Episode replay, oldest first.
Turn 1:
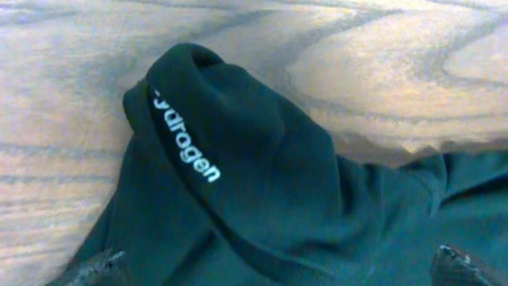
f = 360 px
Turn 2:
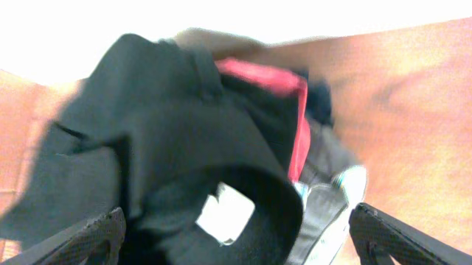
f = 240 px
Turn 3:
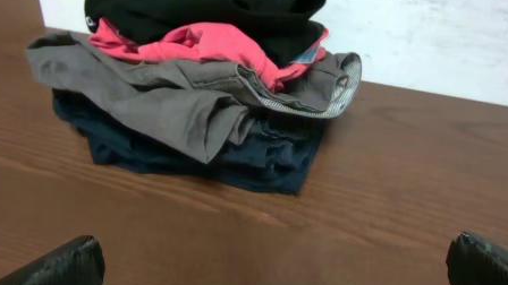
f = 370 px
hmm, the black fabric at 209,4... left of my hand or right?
Left, that's it.

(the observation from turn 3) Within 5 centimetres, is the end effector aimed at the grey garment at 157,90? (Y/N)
N

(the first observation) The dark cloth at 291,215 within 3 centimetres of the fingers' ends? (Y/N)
N

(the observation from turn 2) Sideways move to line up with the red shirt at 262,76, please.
2.5 centimetres right to line up with the red shirt at 262,76.

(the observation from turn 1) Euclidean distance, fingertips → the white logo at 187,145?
8.0 centimetres, roughly.

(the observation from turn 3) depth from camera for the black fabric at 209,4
I'd say 31.5 centimetres.

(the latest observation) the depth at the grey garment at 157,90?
It's roughly 29.0 centimetres from the lens.

